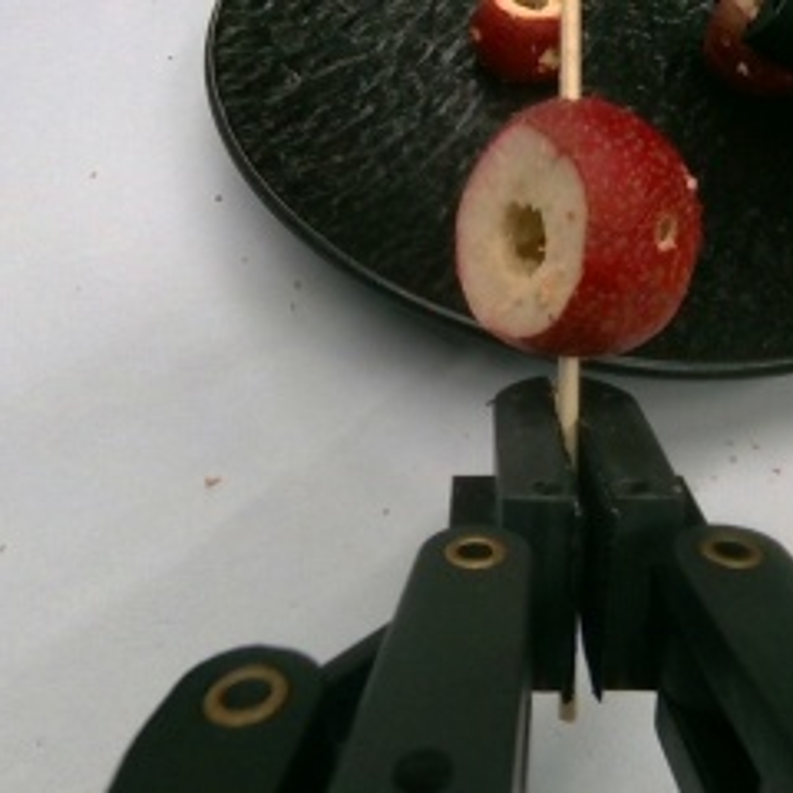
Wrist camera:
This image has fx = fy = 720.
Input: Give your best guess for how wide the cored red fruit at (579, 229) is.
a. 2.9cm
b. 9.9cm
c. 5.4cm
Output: a. 2.9cm
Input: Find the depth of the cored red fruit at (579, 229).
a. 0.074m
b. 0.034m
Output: a. 0.074m
